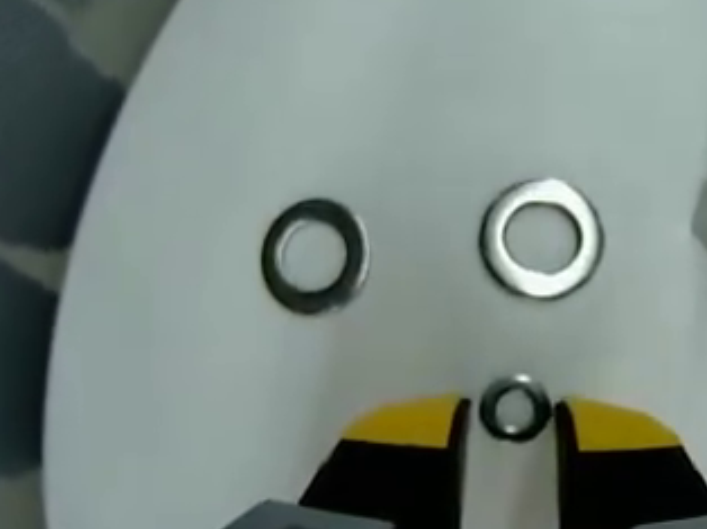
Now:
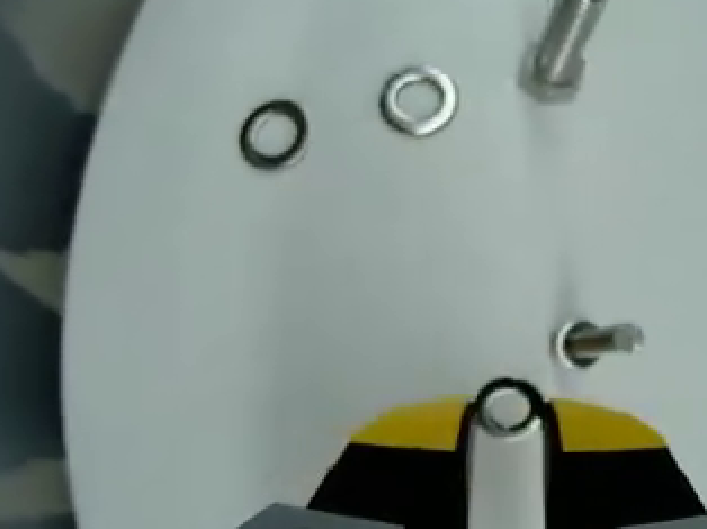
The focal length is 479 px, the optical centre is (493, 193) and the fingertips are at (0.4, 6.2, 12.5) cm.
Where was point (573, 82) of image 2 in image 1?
out of view
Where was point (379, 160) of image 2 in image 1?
[469, 326]
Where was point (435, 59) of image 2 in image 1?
[572, 174]
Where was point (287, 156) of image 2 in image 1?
[328, 294]
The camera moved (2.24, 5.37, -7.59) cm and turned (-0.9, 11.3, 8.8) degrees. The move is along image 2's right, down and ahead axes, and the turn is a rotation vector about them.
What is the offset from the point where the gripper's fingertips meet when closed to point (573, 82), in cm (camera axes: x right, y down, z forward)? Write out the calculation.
In image 1: out of view, so can't triangulate
Depth by eye ≈ 21.4 cm
Right of the camera = (x - centre x) × depth / focal length = (573 - 493) × 21.4 / 479 = 3.6 cm
Down from the camera = (y - centre y) × depth / focal length = (82 - 193) × 21.4 / 479 = -5.0 cm
From the fingertips = (right, down, depth) - fingertips = (3.6, -5.0, 21.4) - (0.4, 6.2, 12.5) = (3.2, -11.2, 8.9) cm
Would the fingertips close on that exact spot? no
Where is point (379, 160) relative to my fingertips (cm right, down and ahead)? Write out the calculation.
In image 1: (469, 326)
Lens distortion: small
Corrected for the turn = (469, 326) rotated by (0.9, -11.3, -8.8) degrees = (394, 331)
Shift in y = 331 - 160 = 171 px
Pixels from centre = 331 - 193 = 138 px
Depth = (focal length × move down - pixels from centre × move ahead) / shift = (479 × 5.37 - 138 × (-7.59)) / 171 = (2572.23 - (-1047.42)) / 171 = 3619.65 / 171 = 21.2 cm
Right of the camera ≈ -5.2 cm
Down from the camera ≈ -1.5 cm
From the fingertips = (right, down, depth) - fingertips = (-5.2, -1.5, 21.2) - (0.4, 6.2, 12.5) = (-5.6, -7.7, 8.7) cm
Would the fingertips close on that exact spot? no
